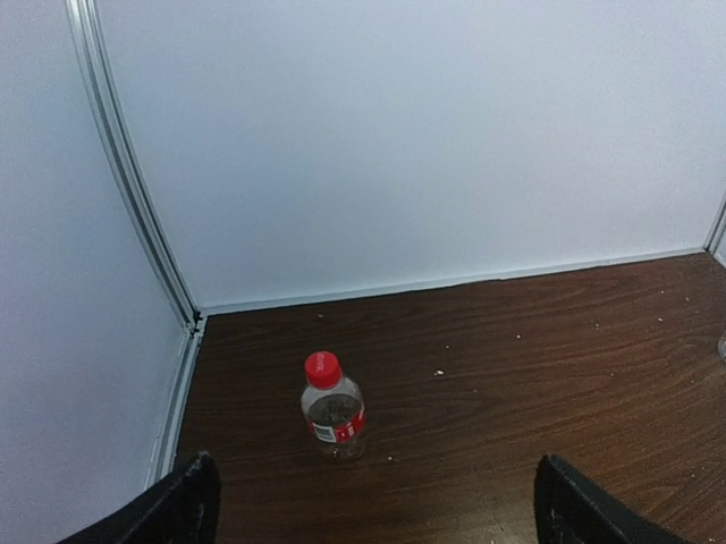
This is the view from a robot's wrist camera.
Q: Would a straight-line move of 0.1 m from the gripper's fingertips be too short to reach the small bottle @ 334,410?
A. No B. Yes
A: B. Yes
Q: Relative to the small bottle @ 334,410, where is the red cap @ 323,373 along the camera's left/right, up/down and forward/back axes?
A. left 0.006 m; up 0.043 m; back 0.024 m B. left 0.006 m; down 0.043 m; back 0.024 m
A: A. left 0.006 m; up 0.043 m; back 0.024 m
